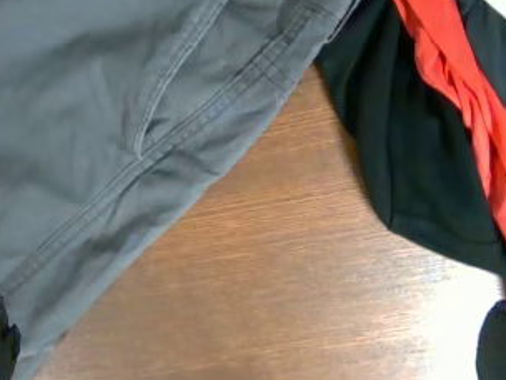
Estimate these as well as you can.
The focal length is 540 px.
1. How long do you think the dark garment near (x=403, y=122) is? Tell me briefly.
The physical length of the dark garment near (x=403, y=122) comes to roughly 17.0 centimeters.
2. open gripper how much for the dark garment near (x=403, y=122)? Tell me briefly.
Width-wise, the dark garment near (x=403, y=122) comes in at 6.4 centimeters.
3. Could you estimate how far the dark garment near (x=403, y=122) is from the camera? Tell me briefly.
The dark garment near (x=403, y=122) lies at roughly 32.9 centimeters from the camera.
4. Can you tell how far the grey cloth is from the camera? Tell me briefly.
Looking through the camera, the grey cloth is about 35.2 centimeters away.
